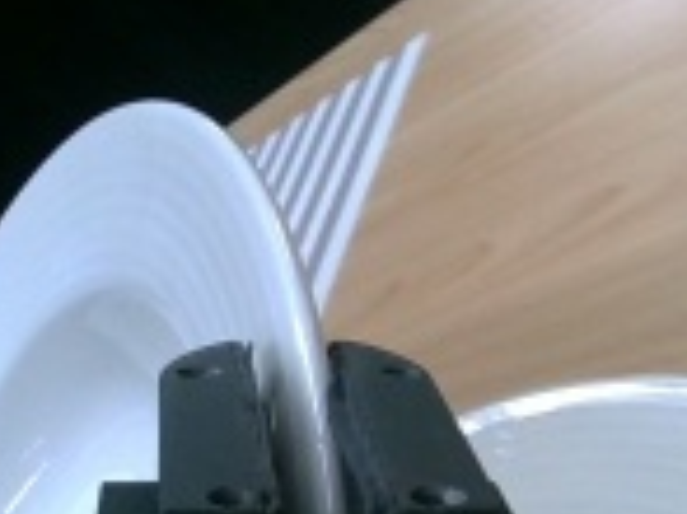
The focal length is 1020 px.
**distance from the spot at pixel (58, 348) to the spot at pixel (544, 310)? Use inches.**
I get 6 inches.

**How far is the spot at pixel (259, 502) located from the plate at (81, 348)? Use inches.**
5 inches

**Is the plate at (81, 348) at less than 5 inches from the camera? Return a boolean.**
False

